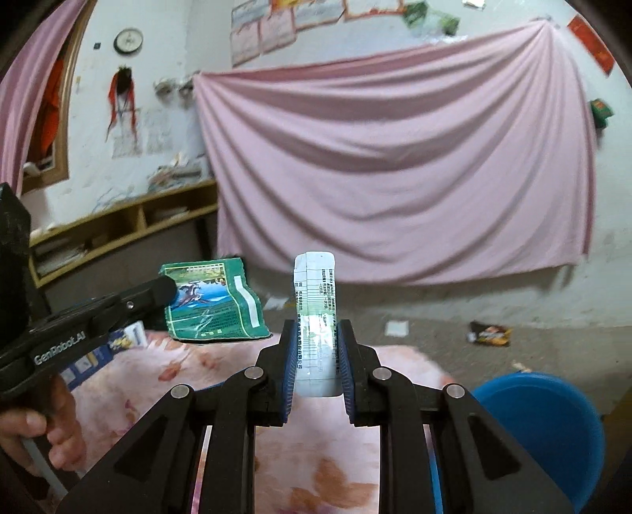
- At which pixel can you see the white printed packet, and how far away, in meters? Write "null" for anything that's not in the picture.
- x=316, y=301, 0.13 m
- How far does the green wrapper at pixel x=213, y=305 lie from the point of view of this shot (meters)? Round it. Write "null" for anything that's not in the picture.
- approx. 0.15 m
